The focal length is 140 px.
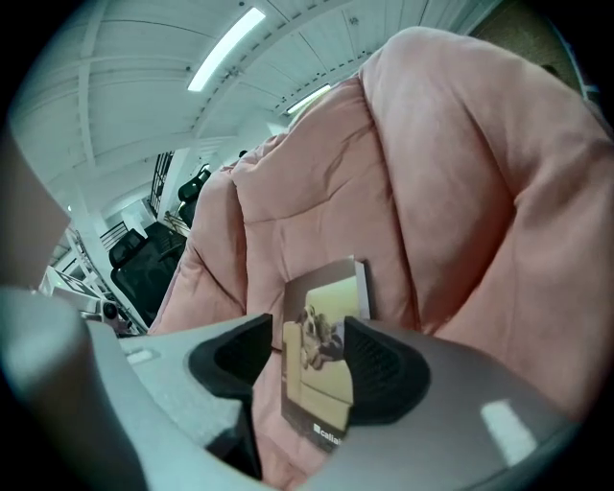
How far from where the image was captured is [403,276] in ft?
0.475

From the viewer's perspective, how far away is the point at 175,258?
787mm

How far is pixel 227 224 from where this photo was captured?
343mm

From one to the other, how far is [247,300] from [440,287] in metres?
0.381

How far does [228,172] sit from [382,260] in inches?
18.45

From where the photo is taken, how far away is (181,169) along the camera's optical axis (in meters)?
2.979

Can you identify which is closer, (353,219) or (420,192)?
(420,192)

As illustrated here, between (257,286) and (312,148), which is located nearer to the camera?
(312,148)

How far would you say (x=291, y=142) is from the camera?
21.5 cm

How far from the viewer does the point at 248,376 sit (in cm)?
6.8

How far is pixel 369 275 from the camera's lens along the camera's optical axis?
0.557 feet

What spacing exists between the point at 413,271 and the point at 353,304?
0.071m

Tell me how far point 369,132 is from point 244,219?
13.06 inches

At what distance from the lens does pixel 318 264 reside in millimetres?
237

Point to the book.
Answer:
(327, 325)

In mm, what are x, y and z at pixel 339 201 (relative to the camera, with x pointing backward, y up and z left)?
(-213, 70, -46)

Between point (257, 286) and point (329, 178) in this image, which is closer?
point (329, 178)

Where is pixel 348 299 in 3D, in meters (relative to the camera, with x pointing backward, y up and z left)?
(-0.144, -0.054, -0.041)
